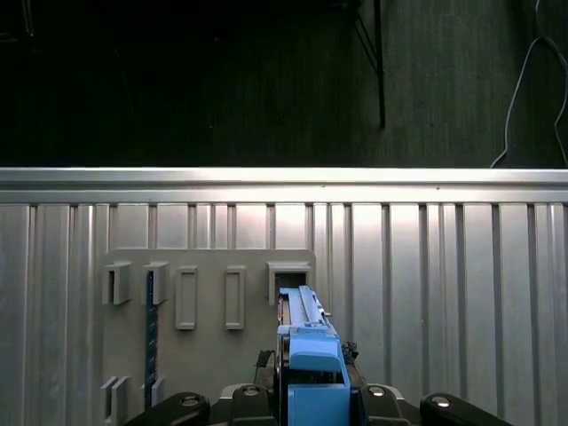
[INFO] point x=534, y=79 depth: 1.242m.
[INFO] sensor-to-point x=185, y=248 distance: 0.352m.
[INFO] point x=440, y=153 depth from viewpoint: 1.214m.
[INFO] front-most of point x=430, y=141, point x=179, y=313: Point x=179, y=313.
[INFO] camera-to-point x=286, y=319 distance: 0.187m.
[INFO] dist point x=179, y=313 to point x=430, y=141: 1.127m.
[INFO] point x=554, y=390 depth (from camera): 0.366m.
